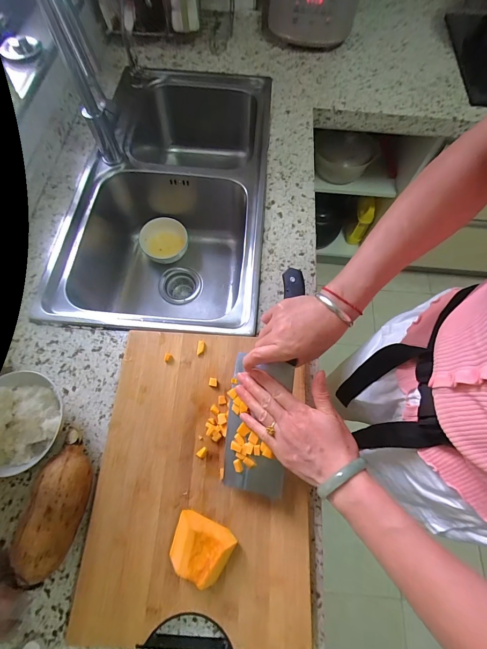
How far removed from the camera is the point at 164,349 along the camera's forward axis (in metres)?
0.49

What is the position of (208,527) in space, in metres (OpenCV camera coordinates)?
(-0.045, 0.262, 0.390)

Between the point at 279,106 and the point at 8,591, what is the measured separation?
103.1cm

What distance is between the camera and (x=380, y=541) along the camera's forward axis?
0.29 metres

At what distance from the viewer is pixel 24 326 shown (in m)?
0.53

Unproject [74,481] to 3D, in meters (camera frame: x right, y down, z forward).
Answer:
(-0.222, 0.206, 0.396)

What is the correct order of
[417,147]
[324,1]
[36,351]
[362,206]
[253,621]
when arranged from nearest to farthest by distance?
[253,621]
[36,351]
[324,1]
[417,147]
[362,206]

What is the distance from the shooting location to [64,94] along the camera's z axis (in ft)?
2.31

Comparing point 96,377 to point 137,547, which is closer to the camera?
point 137,547

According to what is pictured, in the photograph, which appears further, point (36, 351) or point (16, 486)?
point (36, 351)

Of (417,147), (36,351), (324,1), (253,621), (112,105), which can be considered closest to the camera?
(253,621)

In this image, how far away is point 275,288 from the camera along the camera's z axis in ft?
1.86

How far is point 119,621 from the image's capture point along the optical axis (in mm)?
366

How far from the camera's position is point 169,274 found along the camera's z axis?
0.81 meters

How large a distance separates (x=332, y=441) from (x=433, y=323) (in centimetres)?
21.0

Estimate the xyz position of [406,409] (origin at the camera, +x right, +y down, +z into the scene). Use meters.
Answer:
(0.201, 0.105, 0.373)

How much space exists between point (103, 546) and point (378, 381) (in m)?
0.44

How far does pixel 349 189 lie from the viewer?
1100 mm

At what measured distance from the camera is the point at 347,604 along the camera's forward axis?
1011 millimetres

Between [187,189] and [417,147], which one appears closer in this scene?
[187,189]

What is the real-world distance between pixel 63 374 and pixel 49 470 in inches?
6.14

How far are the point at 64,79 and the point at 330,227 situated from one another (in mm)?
1015

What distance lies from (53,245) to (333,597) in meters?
1.34
